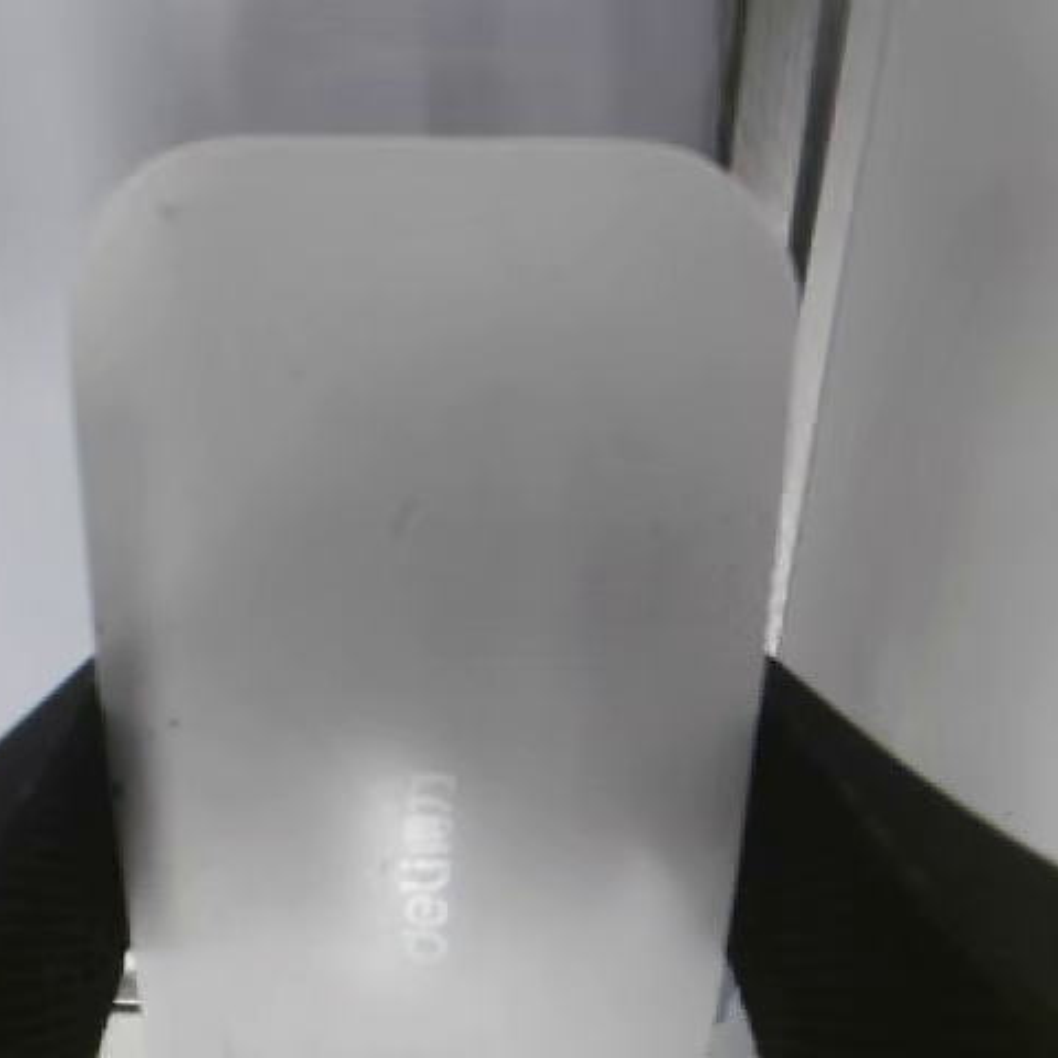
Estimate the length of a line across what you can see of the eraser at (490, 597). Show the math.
Real size: about 6.1 cm
Edges: (93, 597), (765, 597)
Apparent size = 765 - 93 = 672 px
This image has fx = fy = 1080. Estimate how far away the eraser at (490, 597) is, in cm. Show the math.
Distance from the camera = focal length * real size / apparent size = 1080 * 6.1 / 672 = 9.8 cm
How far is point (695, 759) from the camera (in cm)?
10.4
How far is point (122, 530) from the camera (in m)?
0.10
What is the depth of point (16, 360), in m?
0.17
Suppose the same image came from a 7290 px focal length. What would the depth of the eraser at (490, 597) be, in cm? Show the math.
Distance from the camera = focal length * real size / apparent size = 7290 * 6.1 / 672 = 66.2 cm
